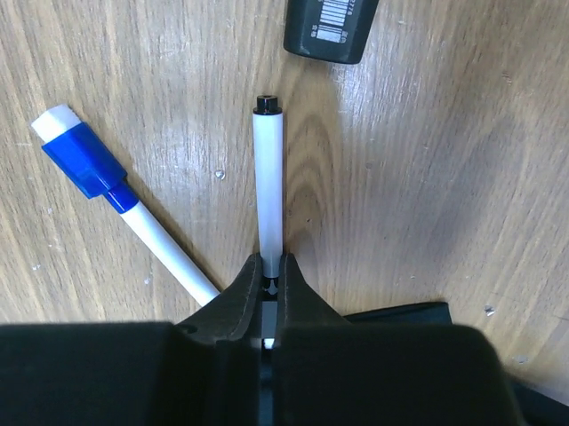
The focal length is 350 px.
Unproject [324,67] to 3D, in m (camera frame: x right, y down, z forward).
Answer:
(0.012, -0.048, 0.113)

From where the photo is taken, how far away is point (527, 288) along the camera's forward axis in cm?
15.9

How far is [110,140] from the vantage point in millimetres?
125

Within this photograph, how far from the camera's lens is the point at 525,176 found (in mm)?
131

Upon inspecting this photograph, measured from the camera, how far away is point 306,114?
4.73 inches

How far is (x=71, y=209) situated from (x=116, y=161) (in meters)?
0.033

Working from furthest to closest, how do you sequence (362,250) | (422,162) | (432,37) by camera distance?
(362,250)
(422,162)
(432,37)

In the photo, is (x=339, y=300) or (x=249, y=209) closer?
(x=249, y=209)

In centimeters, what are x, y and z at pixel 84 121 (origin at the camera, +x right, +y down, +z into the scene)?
(-7.1, -3.3, 12.2)

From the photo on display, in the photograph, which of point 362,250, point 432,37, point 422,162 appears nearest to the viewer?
point 432,37

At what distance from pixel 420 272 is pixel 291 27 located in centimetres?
11.3

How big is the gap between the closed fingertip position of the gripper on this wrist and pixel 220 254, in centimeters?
2.2

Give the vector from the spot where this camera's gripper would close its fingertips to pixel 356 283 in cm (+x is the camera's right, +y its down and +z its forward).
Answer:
(3.8, 1.2, 0.9)

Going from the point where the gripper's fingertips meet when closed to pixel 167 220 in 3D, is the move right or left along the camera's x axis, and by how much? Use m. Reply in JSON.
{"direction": "left", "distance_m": 0.042}

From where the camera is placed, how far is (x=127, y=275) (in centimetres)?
15.6

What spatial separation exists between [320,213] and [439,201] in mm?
47

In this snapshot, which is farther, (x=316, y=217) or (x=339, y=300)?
(x=339, y=300)

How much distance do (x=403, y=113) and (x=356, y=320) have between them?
0.098 meters

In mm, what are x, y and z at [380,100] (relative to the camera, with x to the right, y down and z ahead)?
(32, -39, 118)

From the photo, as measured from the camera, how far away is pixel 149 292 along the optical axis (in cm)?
16.1

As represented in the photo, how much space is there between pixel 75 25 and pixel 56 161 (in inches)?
1.69

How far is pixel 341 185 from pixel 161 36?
79 millimetres

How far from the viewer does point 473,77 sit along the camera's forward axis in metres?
0.114

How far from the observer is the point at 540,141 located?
125mm

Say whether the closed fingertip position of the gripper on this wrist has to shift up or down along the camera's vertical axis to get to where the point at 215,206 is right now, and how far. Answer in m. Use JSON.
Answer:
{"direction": "up", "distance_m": 0.023}

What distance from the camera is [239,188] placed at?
134 millimetres

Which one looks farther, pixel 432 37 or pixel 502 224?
pixel 502 224
